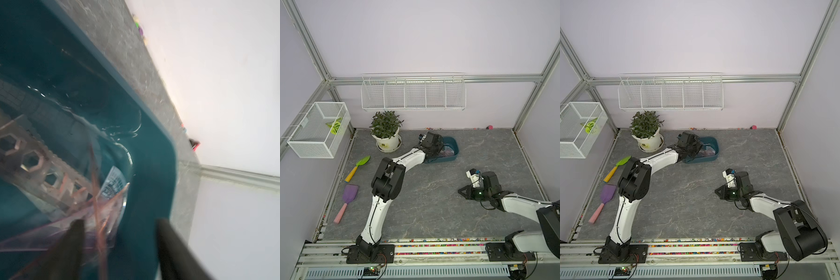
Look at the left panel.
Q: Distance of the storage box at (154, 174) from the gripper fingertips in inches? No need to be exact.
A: The storage box at (154, 174) is 4 inches away.
